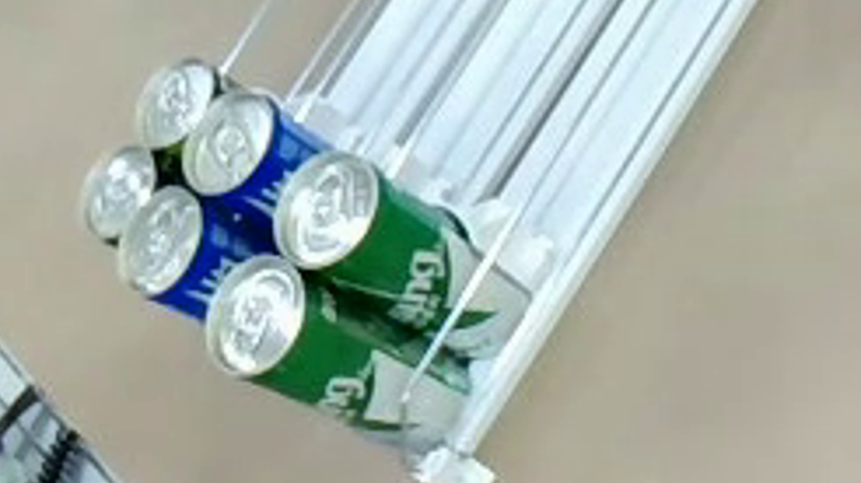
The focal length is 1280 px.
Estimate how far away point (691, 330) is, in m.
0.567
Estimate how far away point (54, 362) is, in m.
0.780
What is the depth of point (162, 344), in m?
0.733
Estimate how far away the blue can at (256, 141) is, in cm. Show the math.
True size ≈ 4.9 cm
Opposite edges: (214, 197), (282, 108)
Size in the image = √((282 − 214)² + (197 − 108)²) = 112 px
Distance = focal length × true size ÷ size in the image = 1280 × 4.9 ÷ 112 = 56.0 cm
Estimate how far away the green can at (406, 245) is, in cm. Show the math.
True size ≈ 4.8 cm
Opposite edges: (369, 305), (430, 207)
Size in the image = √((430 − 369)² + (305 − 207)²) = 115 px
Distance = focal length × true size ÷ size in the image = 1280 × 4.8 ÷ 115 = 53.4 cm
